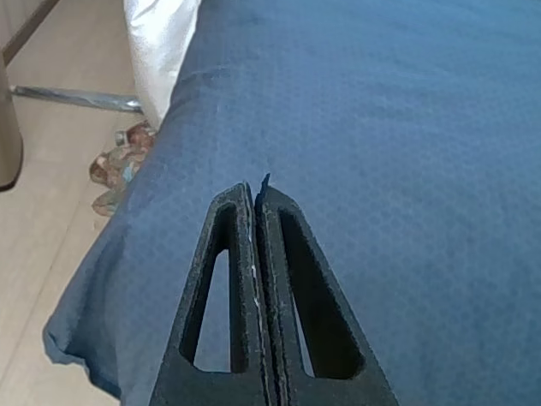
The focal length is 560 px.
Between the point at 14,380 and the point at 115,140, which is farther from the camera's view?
the point at 115,140

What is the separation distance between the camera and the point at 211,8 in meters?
0.50

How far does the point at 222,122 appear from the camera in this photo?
35.5cm

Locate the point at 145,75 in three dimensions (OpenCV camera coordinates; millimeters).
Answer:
(-228, -231, 999)

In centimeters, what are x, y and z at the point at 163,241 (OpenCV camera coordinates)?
(-6.0, 2.2, 30.6)

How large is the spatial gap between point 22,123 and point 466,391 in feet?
4.47

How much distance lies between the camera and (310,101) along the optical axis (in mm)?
379

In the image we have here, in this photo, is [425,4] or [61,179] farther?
[61,179]

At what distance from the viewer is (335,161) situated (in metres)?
0.34

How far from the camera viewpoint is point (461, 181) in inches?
13.57

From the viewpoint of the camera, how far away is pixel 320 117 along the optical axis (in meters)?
0.37

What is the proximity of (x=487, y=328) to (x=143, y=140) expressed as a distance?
3.878 feet

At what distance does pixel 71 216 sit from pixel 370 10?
90.3 centimetres

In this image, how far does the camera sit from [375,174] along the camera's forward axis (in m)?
0.34

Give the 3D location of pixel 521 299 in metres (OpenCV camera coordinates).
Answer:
(0.132, 0.052, 0.310)

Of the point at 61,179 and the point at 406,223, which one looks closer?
the point at 406,223

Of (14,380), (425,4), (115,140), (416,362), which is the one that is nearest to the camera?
(416,362)

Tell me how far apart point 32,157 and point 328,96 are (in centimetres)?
111.8

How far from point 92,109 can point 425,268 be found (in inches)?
50.86

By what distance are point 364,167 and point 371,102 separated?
2.41 inches

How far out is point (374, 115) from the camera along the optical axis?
0.37 m

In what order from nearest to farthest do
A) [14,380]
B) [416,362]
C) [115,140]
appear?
[416,362]
[14,380]
[115,140]

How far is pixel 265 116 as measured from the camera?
0.36m
